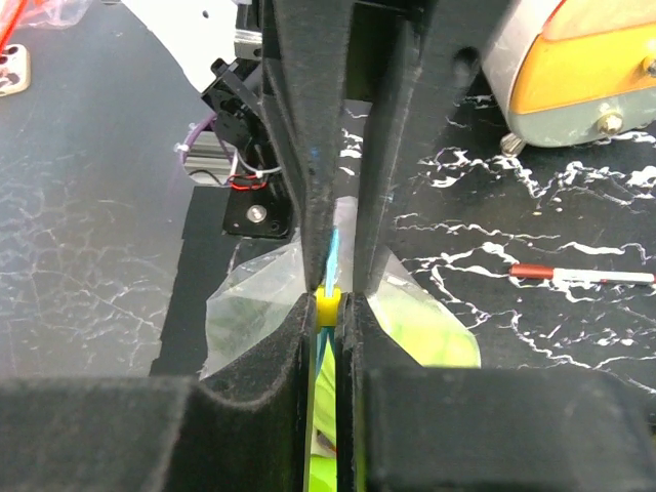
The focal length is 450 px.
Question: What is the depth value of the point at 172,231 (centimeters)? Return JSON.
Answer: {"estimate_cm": 47.8}

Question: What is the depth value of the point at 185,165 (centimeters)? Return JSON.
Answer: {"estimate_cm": 50.8}

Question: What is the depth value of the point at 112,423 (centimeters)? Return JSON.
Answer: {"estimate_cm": 3.2}

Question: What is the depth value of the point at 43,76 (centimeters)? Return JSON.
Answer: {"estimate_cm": 58.9}

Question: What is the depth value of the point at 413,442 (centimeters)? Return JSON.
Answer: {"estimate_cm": 3.3}

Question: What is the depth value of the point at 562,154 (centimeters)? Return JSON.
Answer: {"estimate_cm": 47.2}

